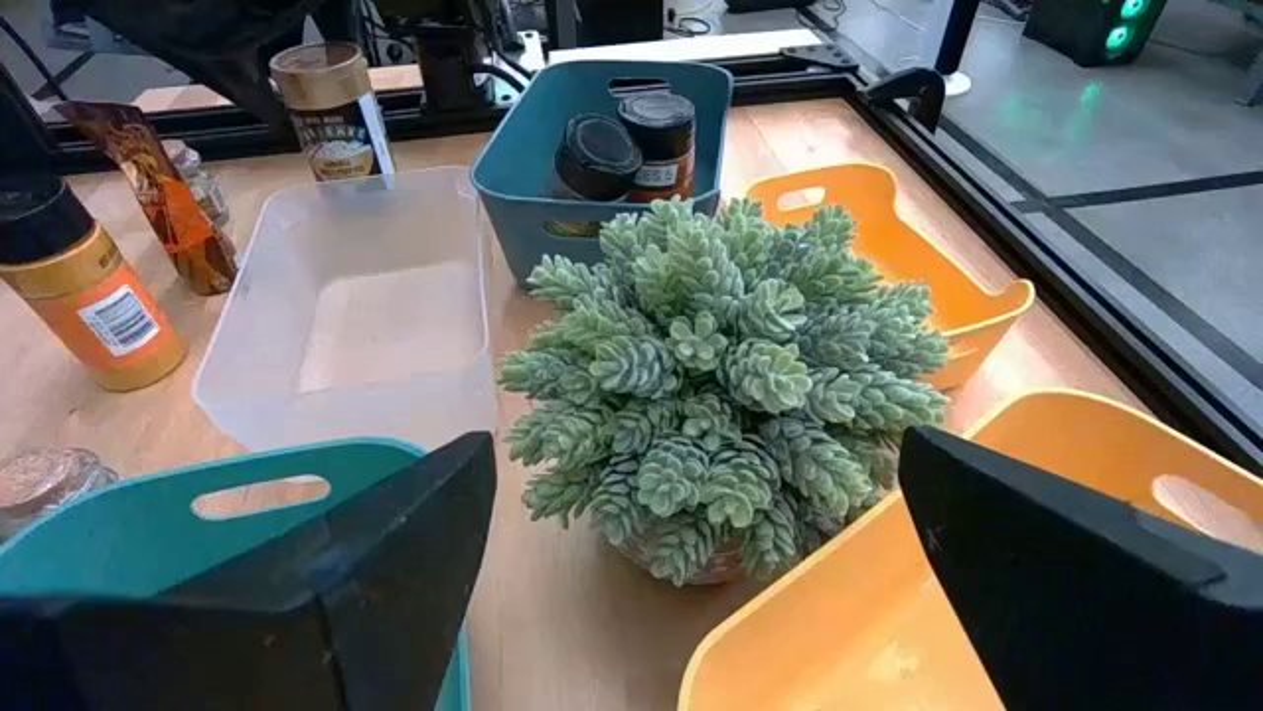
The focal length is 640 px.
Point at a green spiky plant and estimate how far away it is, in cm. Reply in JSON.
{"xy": [731, 358], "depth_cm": 18.7}
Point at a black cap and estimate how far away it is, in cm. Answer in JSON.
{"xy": [46, 220], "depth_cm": 29.5}
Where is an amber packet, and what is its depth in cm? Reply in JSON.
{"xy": [115, 127], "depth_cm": 36.3}
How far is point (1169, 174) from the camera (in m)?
2.09
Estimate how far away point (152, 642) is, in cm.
4.2
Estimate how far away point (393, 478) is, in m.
0.09
